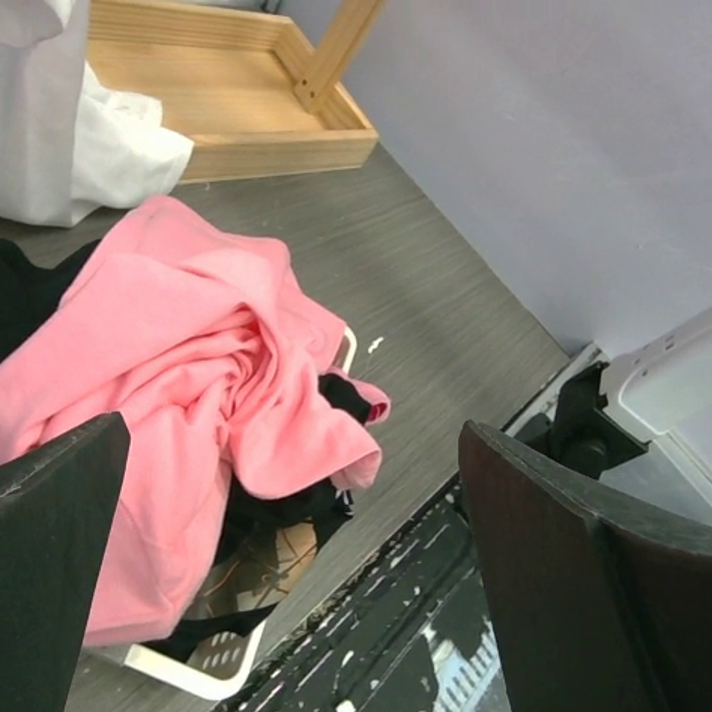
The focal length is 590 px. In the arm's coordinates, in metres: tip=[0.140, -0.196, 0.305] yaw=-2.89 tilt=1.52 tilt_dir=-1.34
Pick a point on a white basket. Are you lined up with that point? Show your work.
White basket: pixel (173, 672)
Going straight down, the gripper lands at: (158, 573)
Gap right in the picture ≈ 0.031 m
Gap up in the picture ≈ -0.025 m
Picture right, in the arm's axes = (cos(yaw), sin(yaw)) = (cos(-2.89), sin(-2.89)) = (-0.969, -0.249)
Picture up, in the arm's axes = (-sin(yaw), cos(yaw)) = (0.249, -0.969)
Move = gap right × picture right + gap up × picture up = 0.031 × (-0.969, -0.249) + (-0.025) × (0.249, -0.969) = (-0.036, 0.017) m
Target = tip + move = (0.140, -0.196) + (-0.036, 0.017) = (0.104, -0.179) m
Distance to move = √((-0.036)² + 0.017²) = 0.040 m
Lined up (within 0.02 m)? 0.040 ≥ 0.02, so no
